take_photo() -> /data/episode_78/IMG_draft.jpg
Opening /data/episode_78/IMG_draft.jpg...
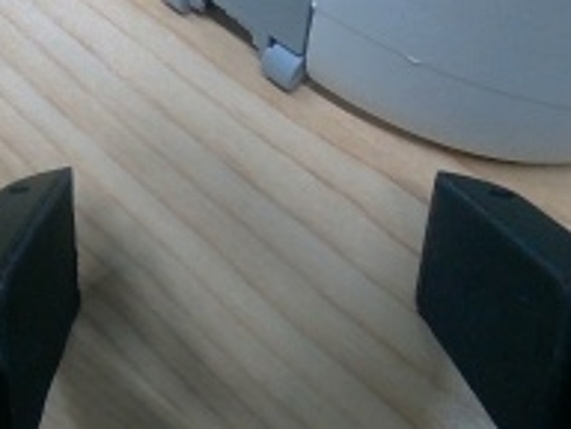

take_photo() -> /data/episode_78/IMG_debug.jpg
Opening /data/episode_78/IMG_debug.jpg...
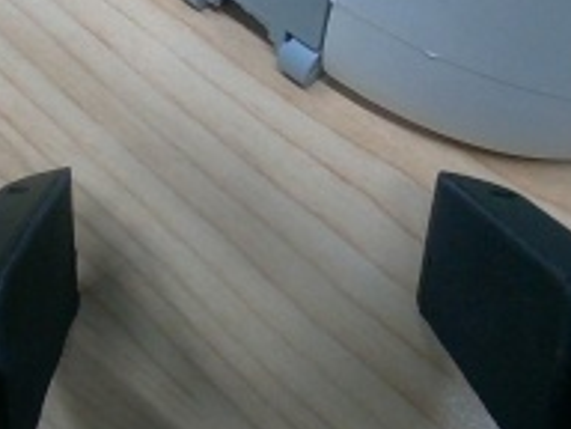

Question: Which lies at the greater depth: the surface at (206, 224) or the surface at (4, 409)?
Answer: the surface at (206, 224)

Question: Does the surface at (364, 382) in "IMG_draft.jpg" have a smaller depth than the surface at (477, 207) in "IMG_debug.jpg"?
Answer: no

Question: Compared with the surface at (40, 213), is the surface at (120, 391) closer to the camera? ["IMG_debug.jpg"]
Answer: no

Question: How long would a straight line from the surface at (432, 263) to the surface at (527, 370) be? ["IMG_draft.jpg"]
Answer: 0.022 meters

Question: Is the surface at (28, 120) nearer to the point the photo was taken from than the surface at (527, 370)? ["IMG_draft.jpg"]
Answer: no

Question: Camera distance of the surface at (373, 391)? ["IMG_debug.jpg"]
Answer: 0.105 meters

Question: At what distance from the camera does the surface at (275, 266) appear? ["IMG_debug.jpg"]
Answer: 0.113 meters

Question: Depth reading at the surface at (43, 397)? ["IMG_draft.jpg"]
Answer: 0.074 meters

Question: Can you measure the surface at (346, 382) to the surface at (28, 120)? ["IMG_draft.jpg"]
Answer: 0.076 meters

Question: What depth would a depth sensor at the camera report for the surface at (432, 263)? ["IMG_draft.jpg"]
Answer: 0.095 meters

